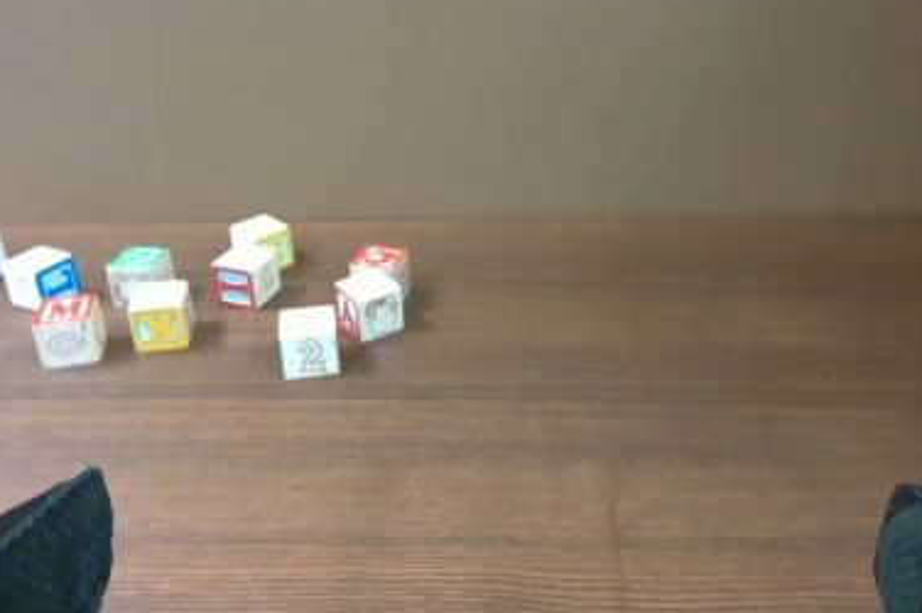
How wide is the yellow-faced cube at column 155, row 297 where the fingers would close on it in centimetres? 3.5
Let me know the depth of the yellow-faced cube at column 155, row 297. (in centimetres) 46.2
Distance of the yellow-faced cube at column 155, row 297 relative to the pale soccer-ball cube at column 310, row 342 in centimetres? 10.4
